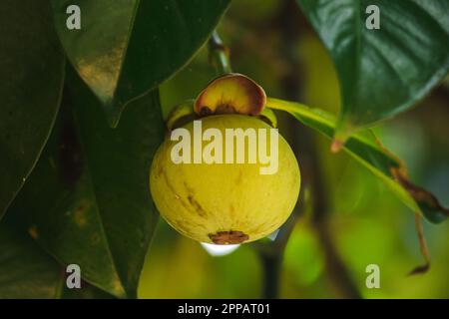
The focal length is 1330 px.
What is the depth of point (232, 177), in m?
0.473
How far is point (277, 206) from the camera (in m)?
0.483
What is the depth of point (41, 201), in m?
0.529
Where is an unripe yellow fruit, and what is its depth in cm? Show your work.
Location: (225, 190)
Edges: (152, 190), (297, 190)
Apparent span = 297 − 152 = 145 px
True span ≈ 5.2 cm
Depth = focal length × true span ÷ apparent span = 1330 × 5.2 ÷ 145 = 47.7 cm
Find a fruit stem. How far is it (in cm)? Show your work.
Location: (219, 54)
Edges: (213, 32), (224, 73)
Apparent span = √((224 − 213)² + (73 − 32)²) = 42 px
True span ≈ 1.7 cm
Depth = focal length × true span ÷ apparent span = 1330 × 1.7 ÷ 42 = 53.8 cm
